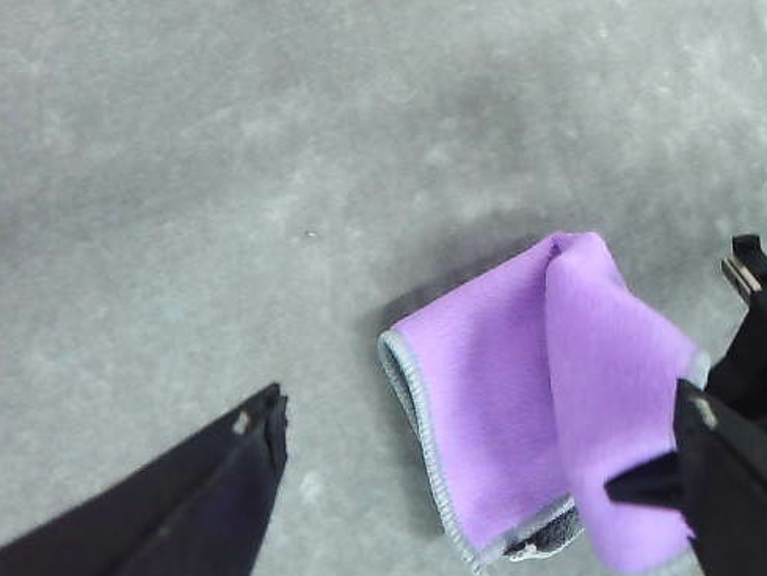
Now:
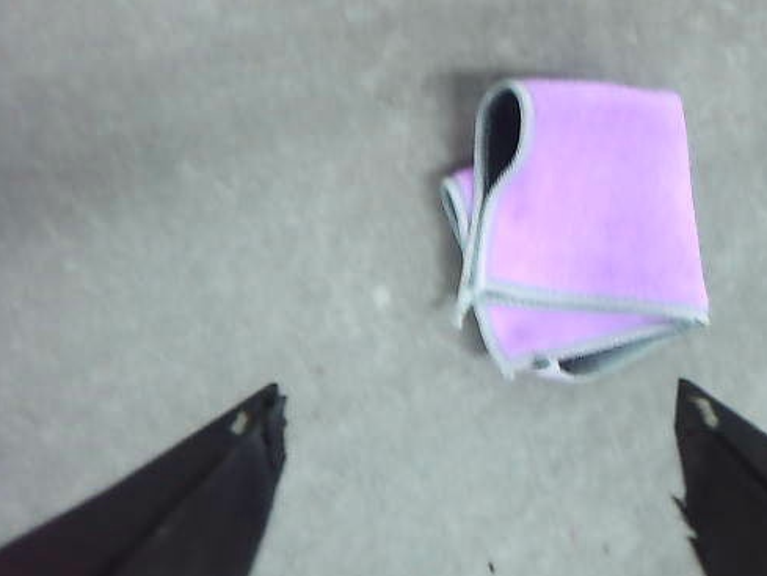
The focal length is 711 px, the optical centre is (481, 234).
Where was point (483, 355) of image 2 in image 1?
[440, 537]
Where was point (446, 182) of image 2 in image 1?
[384, 336]
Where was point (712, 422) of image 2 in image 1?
on the gripper
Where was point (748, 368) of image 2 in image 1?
hidden
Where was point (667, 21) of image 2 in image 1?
[606, 112]
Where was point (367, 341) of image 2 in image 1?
[297, 549]
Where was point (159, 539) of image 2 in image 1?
on the gripper
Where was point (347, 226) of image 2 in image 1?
hidden
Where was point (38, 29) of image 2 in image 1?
out of view
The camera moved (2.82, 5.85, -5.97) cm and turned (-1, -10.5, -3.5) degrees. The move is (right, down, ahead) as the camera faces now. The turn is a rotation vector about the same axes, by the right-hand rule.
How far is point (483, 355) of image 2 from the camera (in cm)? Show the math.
Same point in image 1: (440, 537)
Lens distortion: small
Corrected for the turn = (440, 537) rotated by (1, 10.5, 3.5) degrees = (552, 524)
Shift in y = 524 - 355 = 169 px
Pixels from centre = 524 - 234 = 290 px
Depth = (focal length * move down - pixels from centre * move ahead) / shift = (711 * 5.85 - 290 * (-5.97)) / 169 = (4159.35 - (-1731.3)) / 169 = 5890.65 / 169 = 34.9 cm
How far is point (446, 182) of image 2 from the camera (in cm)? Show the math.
Same point in image 1: (384, 336)
Lens distortion: small
Corrected for the turn = (384, 336) rotated by (1, 10.5, 3.5) degrees = (509, 320)
Shift in y = 320 - 182 = 138 px
Pixels from centre = 320 - 234 = 86 px
Depth = (focal length * move down - pixels from centre * move ahead) / shift = (711 * 5.85 - 86 * (-5.97)) / 138 = (4159.35 - (-513.42)) / 138 = 4672.77 / 138 = 33.9 cm
